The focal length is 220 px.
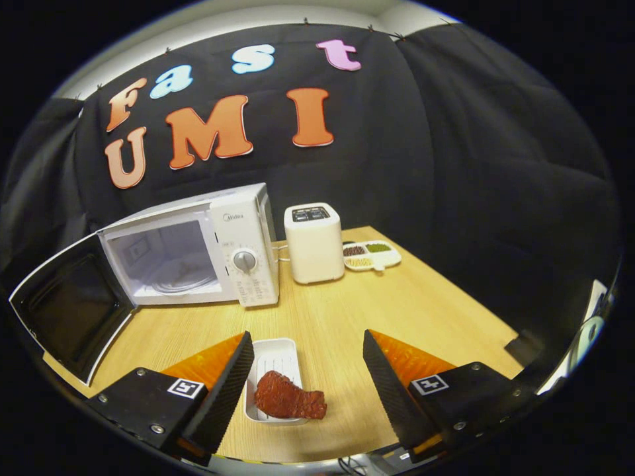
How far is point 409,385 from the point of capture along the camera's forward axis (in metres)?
0.07

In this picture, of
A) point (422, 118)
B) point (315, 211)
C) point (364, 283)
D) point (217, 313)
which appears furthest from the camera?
point (422, 118)

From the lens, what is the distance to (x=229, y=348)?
0.353 feet

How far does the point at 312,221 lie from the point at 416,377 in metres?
0.38

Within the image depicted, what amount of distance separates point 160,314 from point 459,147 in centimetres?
117.0

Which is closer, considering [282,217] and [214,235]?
[214,235]

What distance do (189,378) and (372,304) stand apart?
344 millimetres

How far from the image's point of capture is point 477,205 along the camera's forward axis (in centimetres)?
68.6

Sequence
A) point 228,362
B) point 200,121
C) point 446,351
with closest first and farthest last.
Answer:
point 228,362, point 446,351, point 200,121

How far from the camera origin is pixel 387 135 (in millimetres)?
762

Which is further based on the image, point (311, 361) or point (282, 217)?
point (282, 217)

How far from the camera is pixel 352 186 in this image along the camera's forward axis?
2.729 feet

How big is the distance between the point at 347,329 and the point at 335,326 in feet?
0.07

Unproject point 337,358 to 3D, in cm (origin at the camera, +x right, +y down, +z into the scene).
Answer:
(2.9, 18.5, 24.7)

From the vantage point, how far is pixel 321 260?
0.45 m

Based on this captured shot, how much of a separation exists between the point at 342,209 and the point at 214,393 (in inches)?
32.88

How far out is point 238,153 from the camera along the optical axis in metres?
0.71

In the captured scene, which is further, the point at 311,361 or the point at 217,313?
the point at 217,313

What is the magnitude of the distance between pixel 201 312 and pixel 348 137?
2.700 feet

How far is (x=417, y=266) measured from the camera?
48.3 centimetres

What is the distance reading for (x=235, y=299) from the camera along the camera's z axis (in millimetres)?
406

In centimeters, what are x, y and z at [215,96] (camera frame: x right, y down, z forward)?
(-38.0, -64.0, 59.6)

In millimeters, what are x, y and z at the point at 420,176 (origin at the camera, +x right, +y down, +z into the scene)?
(443, -307, 823)
